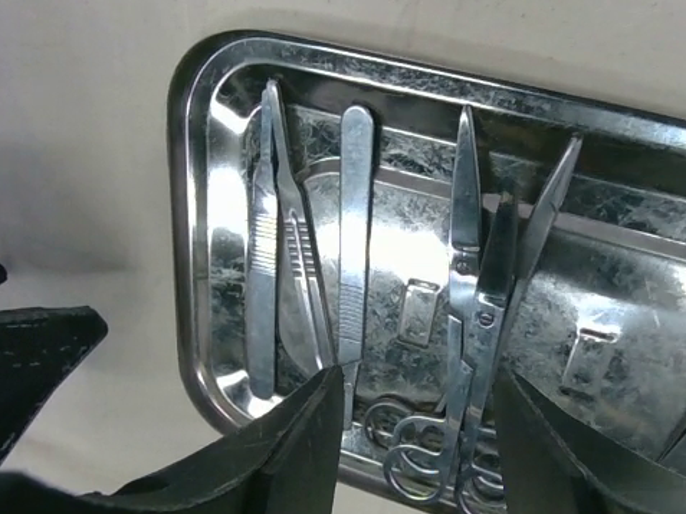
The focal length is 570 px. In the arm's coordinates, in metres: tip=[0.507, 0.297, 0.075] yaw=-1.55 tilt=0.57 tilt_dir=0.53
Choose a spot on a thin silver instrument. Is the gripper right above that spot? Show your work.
Thin silver instrument: at (358, 131)
Going straight down, the gripper lands at: (461, 314)
Offset right in the picture ≈ -0.034 m
Offset up in the picture ≈ 0.059 m
Picture right, in the arm's axes = (cos(yaw), sin(yaw)) = (cos(-1.55), sin(-1.55)) = (0.021, -1.000)
Picture up, in the arm's axes = (-sin(yaw), cos(yaw)) = (1.000, 0.021)
Move = offset right * picture right + offset up * picture up = -0.034 * (0.021, -1.000) + 0.059 * (1.000, 0.021) = (0.058, 0.035) m
Target = tip + move = (0.507, 0.297) + (0.058, 0.035) = (0.565, 0.332) m
Distance to move = sqrt(0.058^2 + 0.035^2) = 0.068 m
Lined up (within 0.02 m)? 0.068 >= 0.02, so no
